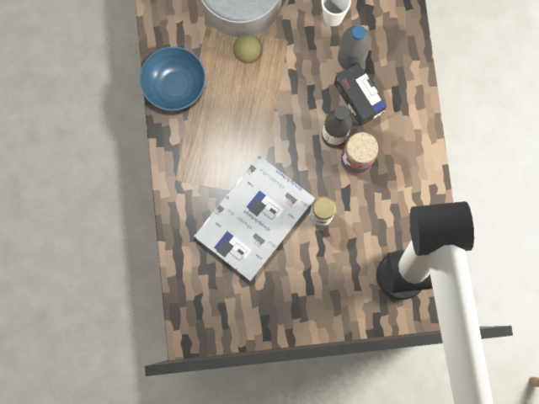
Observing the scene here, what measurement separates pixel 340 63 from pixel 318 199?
370mm

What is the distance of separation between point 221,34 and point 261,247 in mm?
525

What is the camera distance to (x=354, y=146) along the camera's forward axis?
200.9 cm

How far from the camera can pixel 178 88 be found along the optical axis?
7.155 ft

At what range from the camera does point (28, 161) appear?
2.796 meters

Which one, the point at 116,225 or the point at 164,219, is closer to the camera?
the point at 164,219

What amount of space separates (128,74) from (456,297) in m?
1.587

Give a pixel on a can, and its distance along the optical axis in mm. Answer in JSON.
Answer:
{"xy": [322, 211], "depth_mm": 2008}

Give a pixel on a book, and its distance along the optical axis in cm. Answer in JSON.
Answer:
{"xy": [254, 217], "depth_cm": 211.7}

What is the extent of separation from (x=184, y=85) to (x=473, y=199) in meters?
1.051

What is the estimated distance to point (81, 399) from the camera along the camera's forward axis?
2.695 m

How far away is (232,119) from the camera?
2174 millimetres

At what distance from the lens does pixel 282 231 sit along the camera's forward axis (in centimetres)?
211.2

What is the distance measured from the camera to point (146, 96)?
2130 millimetres

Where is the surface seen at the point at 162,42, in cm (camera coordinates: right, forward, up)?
(-25.8, 220.2, 38.4)

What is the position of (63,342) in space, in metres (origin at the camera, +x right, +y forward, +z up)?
(-0.612, 2.718, -0.419)

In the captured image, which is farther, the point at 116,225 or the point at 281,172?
the point at 116,225

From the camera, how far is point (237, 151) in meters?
2.163
